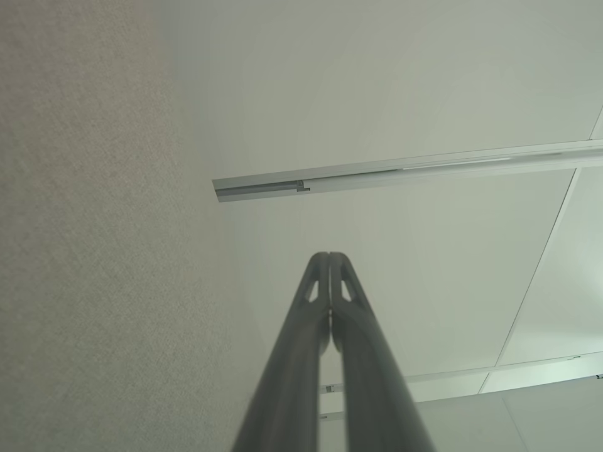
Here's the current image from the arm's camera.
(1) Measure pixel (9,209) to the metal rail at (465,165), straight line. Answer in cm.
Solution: Measured point to point, pixel (9,209) and the metal rail at (465,165) are 70.8 centimeters apart.
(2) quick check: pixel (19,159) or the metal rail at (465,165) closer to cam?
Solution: The nearer to the camera, of pixel (19,159) and the metal rail at (465,165), is pixel (19,159).
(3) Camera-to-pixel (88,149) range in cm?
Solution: Looking through the camera, pixel (88,149) is about 21.5 centimeters away.
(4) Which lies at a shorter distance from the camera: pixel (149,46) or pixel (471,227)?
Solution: Measured from the camera, the closer of pixel (149,46) and pixel (471,227) is pixel (149,46).
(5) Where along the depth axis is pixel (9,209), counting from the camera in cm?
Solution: Pixel (9,209) lies at roughly 16.0 centimeters from the camera.
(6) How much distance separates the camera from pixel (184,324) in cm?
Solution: In camera coordinates, pixel (184,324) has a depth of 30.8 centimeters.
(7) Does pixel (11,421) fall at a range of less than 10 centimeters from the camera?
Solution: Nope
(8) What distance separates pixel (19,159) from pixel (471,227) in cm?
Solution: Going straight from pixel (19,159) to pixel (471,227) covers 80.3 centimeters.
